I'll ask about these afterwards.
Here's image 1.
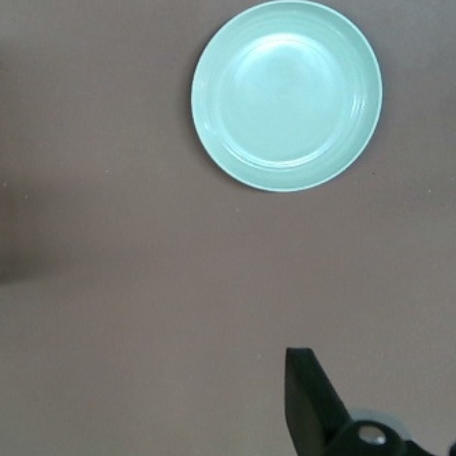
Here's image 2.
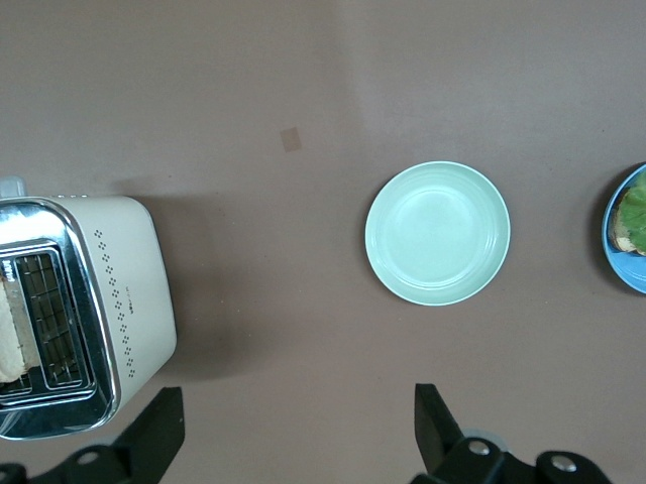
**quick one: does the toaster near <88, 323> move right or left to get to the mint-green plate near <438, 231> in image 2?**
Right

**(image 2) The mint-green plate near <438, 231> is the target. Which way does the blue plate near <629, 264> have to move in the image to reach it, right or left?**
Left

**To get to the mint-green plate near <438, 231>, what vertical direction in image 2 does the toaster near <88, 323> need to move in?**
Up

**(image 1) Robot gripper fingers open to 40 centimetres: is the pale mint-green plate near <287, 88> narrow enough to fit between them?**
Yes

